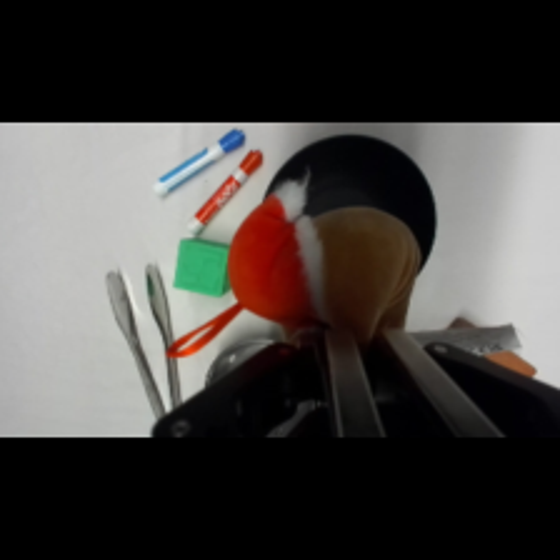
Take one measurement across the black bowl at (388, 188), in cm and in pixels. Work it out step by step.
Physical size ≈ 15.7 cm
Edges: (293, 155), (437, 219)
Apparent size = √((437 − 293)² + (219 − 155)²) = 158 px
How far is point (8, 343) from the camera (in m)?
0.43
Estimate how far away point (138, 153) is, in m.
0.37
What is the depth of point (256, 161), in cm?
35.3
